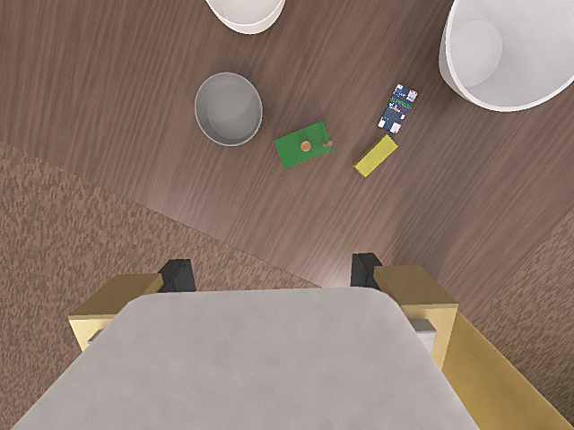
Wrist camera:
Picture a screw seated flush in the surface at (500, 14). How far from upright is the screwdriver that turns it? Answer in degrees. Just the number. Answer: 61
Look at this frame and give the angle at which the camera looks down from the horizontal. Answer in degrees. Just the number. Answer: 74
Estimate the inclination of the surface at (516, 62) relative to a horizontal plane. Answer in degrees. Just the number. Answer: 61
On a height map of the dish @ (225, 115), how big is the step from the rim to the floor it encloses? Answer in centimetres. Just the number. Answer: 2
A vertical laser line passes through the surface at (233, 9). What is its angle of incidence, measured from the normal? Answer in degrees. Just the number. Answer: 0
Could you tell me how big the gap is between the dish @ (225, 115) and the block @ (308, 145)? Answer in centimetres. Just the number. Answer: 3
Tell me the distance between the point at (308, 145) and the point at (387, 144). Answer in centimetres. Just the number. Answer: 12
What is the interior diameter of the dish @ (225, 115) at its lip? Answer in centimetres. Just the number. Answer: 9
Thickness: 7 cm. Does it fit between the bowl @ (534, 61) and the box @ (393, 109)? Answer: No
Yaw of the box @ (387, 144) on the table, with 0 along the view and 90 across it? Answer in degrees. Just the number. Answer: 39
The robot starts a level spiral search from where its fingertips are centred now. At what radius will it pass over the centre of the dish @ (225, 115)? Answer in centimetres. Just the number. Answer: 14
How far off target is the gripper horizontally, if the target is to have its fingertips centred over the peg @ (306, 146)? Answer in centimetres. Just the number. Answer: 7
